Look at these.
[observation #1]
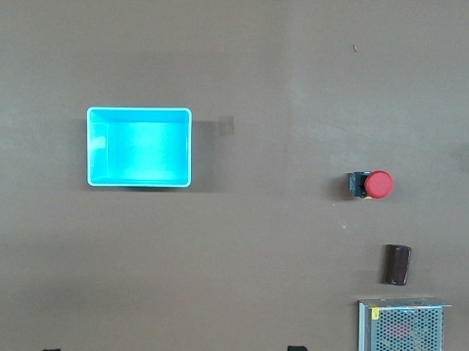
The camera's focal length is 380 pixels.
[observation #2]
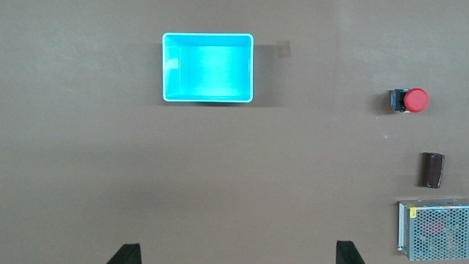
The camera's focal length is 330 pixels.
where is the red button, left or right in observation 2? right
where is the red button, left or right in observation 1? right
